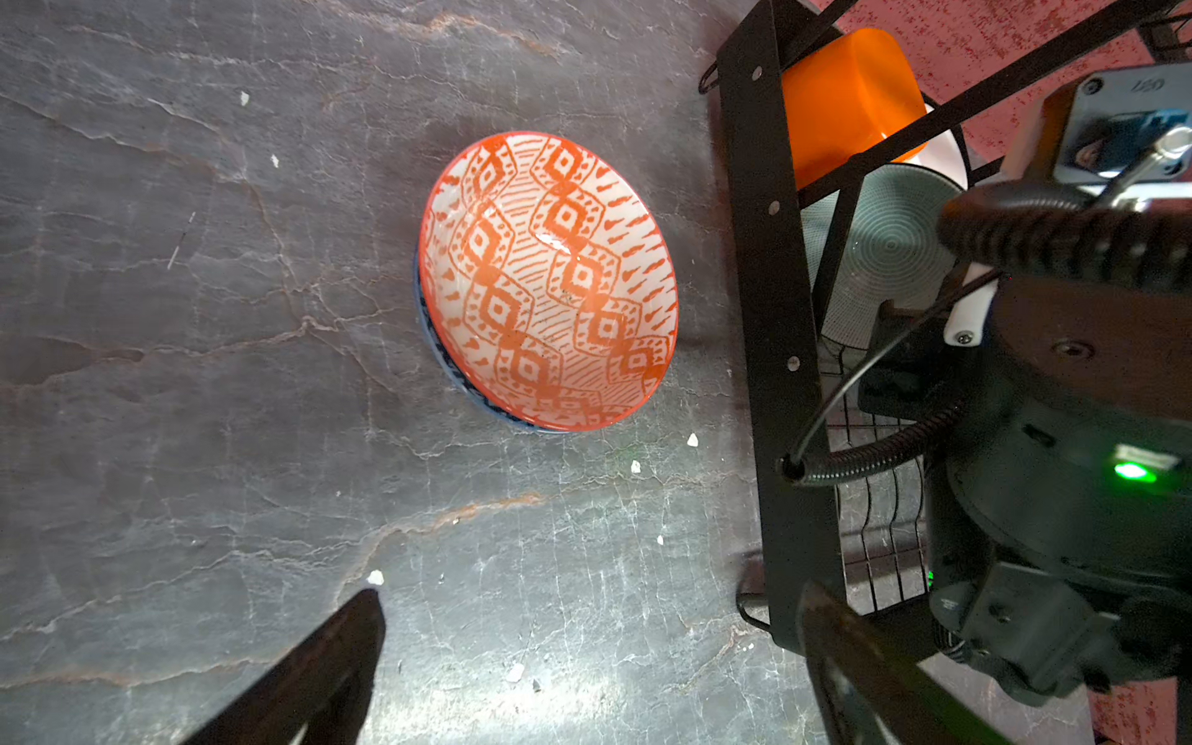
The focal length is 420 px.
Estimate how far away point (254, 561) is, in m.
0.166
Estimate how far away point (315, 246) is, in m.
0.195
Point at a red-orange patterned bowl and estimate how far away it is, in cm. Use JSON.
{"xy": [544, 259], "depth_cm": 21.6}
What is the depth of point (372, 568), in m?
0.183
